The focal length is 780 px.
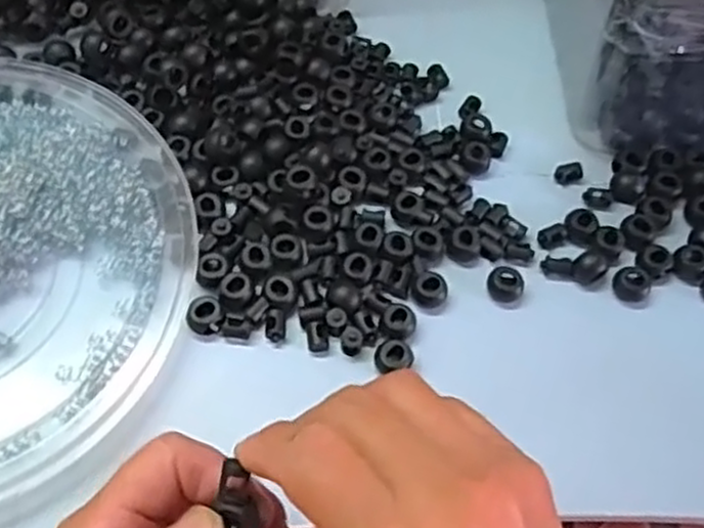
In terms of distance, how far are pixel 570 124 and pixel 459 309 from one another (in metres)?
0.134

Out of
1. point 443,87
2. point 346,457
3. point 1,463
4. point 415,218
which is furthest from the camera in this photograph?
point 443,87

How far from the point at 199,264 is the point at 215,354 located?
0.143 ft

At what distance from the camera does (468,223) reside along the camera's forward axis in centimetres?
39.9

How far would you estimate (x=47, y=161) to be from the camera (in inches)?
14.96

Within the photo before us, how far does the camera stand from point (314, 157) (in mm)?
395

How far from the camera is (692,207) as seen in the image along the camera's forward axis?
0.409 metres

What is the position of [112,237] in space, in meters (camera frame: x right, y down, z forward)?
(-0.116, -0.013, 0.376)

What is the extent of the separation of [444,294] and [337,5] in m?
0.199

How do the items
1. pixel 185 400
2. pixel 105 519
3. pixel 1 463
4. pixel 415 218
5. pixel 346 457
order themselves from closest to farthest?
1. pixel 346 457
2. pixel 105 519
3. pixel 1 463
4. pixel 185 400
5. pixel 415 218

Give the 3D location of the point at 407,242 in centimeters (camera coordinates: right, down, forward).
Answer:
(2.8, -1.1, 39.0)

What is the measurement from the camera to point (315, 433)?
23.4 centimetres

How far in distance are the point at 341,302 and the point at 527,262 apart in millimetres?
99

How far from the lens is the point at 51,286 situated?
37.4 cm

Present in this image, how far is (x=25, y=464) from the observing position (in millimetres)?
329

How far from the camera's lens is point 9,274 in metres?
0.367

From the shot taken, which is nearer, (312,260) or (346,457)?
(346,457)

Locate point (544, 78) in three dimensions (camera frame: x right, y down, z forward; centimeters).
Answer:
(11.4, -11.0, 45.5)

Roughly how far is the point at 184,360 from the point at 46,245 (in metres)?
0.087

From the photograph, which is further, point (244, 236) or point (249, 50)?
point (249, 50)

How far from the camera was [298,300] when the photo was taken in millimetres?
379

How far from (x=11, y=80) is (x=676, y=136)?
36.7 centimetres
